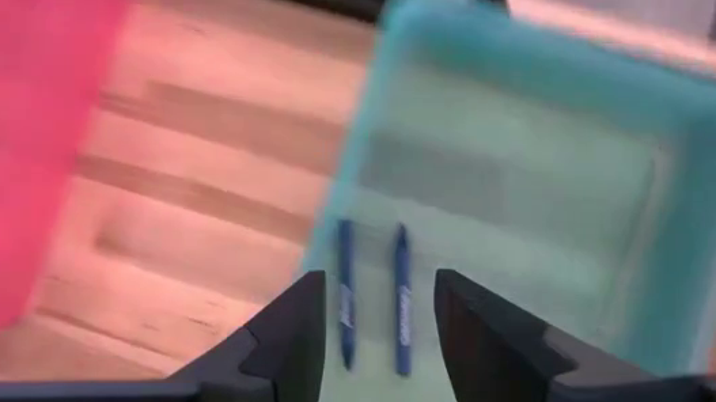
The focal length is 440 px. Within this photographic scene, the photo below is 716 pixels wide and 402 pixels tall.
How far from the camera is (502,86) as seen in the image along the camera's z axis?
272 millimetres

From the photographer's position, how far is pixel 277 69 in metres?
0.276

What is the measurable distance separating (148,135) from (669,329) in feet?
1.053

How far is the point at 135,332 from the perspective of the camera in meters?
0.266

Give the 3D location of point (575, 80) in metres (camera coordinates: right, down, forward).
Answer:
(0.129, -0.071, 0.265)

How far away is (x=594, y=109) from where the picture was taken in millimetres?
272

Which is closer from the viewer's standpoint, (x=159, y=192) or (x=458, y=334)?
(x=458, y=334)

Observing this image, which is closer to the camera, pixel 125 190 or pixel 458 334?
pixel 458 334

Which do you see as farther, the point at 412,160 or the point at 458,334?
the point at 412,160

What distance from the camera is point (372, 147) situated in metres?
0.270

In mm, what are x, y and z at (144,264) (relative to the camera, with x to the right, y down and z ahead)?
(-133, 40, 269)

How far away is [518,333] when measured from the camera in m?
0.072

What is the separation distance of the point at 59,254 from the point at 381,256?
20.3 centimetres

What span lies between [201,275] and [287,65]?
0.462ft

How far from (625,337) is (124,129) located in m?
0.331

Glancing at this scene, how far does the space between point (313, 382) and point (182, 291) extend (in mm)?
211

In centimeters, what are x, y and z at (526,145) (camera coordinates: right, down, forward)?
(10.2, -3.3, 27.1)

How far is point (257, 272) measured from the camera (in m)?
0.268

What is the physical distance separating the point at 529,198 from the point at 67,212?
0.943ft

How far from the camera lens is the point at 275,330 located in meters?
0.071

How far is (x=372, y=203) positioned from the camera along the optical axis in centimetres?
26.8
